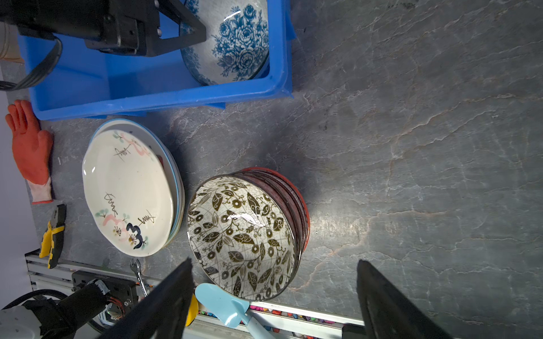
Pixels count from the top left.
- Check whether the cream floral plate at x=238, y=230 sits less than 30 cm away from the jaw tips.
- yes
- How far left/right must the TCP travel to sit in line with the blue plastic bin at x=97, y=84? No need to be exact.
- 30 cm left.
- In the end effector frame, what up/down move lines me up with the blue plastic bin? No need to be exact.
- Offset is 5 cm up.
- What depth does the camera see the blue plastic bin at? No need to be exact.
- That's 33 cm.
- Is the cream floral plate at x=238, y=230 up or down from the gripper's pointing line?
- Move the gripper down.
